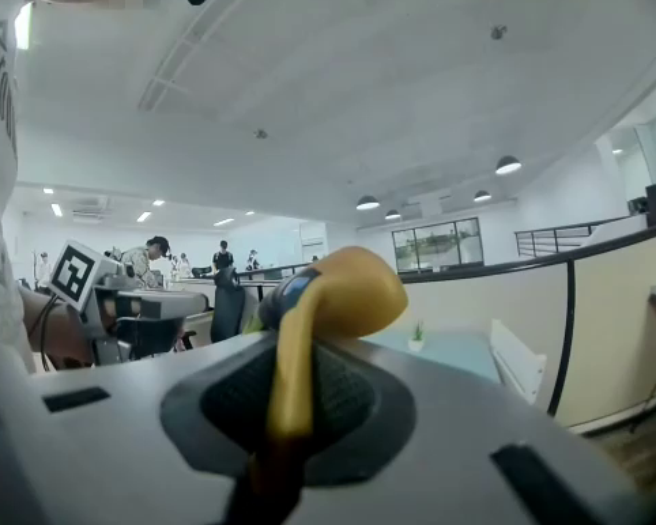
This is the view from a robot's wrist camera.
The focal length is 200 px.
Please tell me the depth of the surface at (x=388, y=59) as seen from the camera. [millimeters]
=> roughly 1965 mm
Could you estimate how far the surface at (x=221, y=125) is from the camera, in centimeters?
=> roughly 263.9 cm
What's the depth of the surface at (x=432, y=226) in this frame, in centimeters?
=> roughly 672.9 cm
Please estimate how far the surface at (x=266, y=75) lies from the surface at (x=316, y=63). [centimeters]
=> roughly 71.3 cm
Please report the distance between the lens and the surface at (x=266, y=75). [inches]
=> roughly 76.8 in
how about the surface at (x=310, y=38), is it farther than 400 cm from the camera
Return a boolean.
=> false
